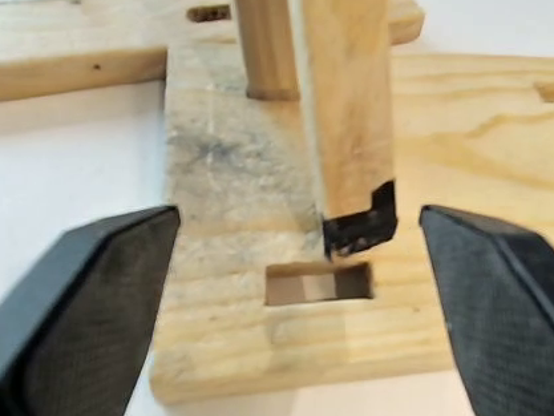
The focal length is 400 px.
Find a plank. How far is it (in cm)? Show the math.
Position in the image: (332, 101)
Edges: (297, 61), (388, 56)
Span in the image = sqrt((388 - 297)^2 + (61 - 56)^2) = 91 px
Real span: about 2.5 cm
Distance from the camera = focal length * real span / span in the image = 400 * 2.5 / 91 = 11.0 cm
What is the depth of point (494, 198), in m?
0.153
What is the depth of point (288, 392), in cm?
12.9
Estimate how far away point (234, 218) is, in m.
0.133
